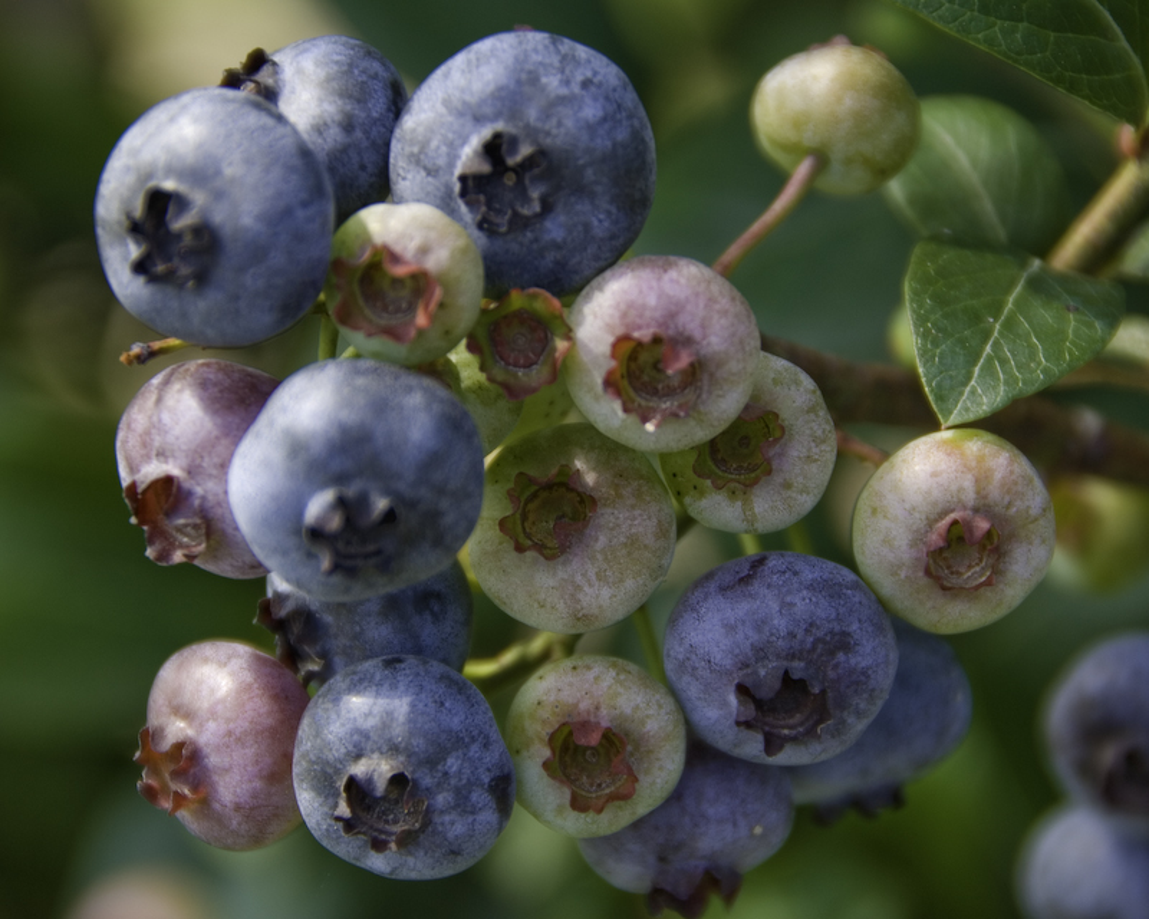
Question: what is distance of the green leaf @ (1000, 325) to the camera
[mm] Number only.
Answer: 105

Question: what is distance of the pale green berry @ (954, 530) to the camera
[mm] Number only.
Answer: 100

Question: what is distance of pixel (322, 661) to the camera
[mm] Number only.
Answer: 99

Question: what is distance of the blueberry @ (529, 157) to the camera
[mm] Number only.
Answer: 92

